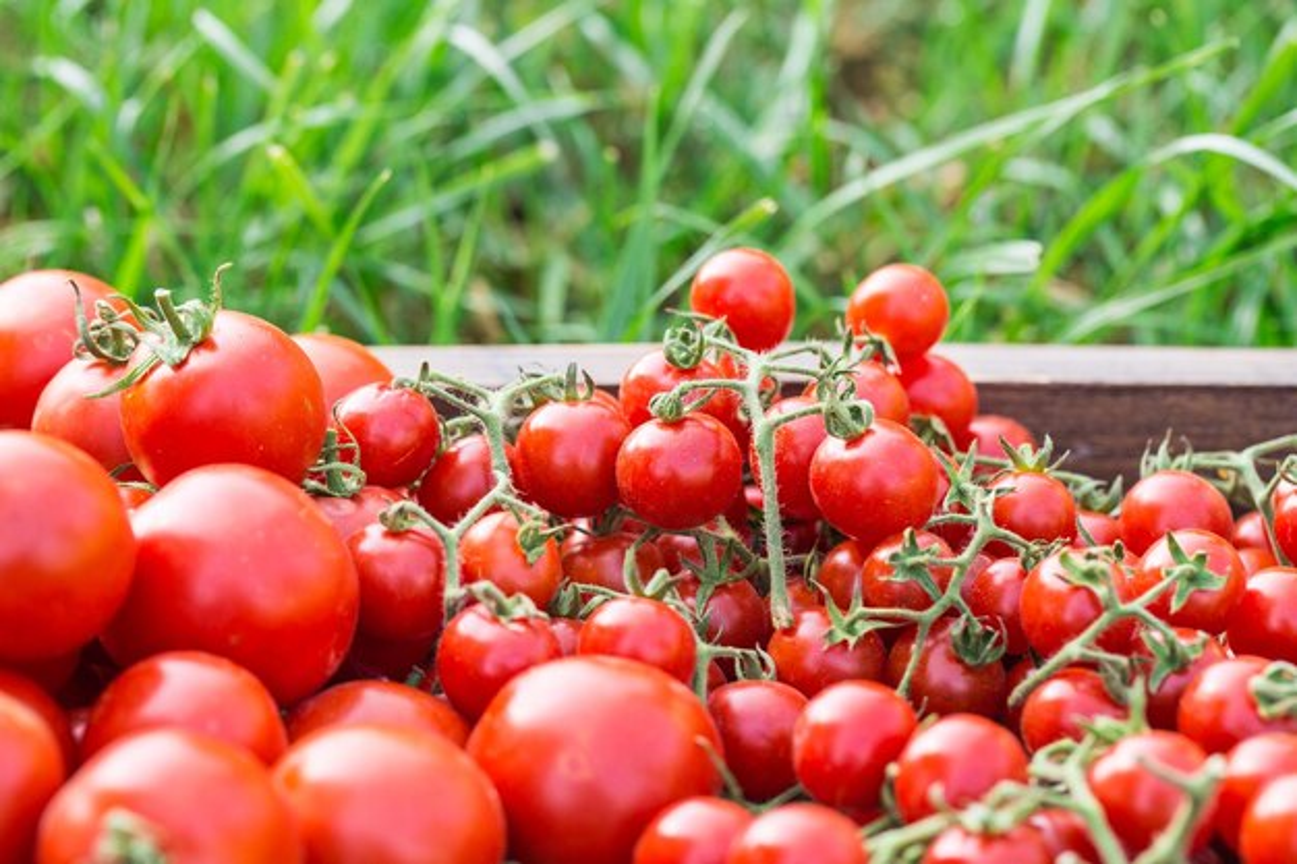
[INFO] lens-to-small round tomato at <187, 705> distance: 615 millimetres
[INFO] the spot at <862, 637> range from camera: 730 millimetres
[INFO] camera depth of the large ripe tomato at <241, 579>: 650 millimetres
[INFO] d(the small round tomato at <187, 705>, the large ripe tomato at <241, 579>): 46 millimetres
